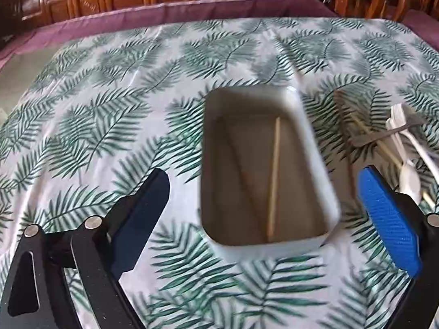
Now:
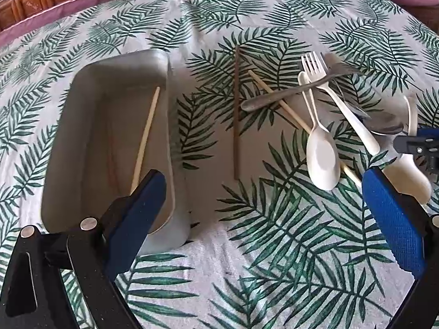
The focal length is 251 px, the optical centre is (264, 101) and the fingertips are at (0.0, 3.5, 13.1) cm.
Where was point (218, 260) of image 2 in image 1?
[345, 258]
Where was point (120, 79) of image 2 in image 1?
[244, 106]
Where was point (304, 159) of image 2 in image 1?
[397, 186]
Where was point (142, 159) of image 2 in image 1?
[276, 179]
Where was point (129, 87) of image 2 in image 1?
[252, 114]
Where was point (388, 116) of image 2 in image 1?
out of view
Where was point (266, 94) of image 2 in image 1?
[366, 133]
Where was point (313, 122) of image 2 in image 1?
[402, 159]
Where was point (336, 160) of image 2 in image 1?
[419, 188]
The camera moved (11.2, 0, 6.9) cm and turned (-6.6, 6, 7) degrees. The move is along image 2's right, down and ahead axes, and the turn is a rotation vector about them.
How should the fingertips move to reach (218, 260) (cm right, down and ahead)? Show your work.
Same point in image 1: (345, 258)
Lens distortion: too large to triangulate
Depth: about 16.4 cm
Right of the camera: about -3.6 cm
Down from the camera: about 12.4 cm
Offset = (right, down, depth) - fingertips = (-3.6, 12.4, 16.4) - (0.0, 3.5, 13.1) = (-3.6, 8.9, 3.3) cm
Between the fingers? no
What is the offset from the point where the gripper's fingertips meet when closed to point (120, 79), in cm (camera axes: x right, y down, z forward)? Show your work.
Same point in image 1: (244, 106)
Lens distortion: too large to triangulate
Depth: about 27.1 cm
Right of the camera: about -17.7 cm
Down from the camera: about -2.7 cm
Offset = (right, down, depth) - fingertips = (-17.7, -2.7, 27.1) - (0.0, 3.5, 13.1) = (-17.7, -6.2, 14.0) cm
Between the fingers? no
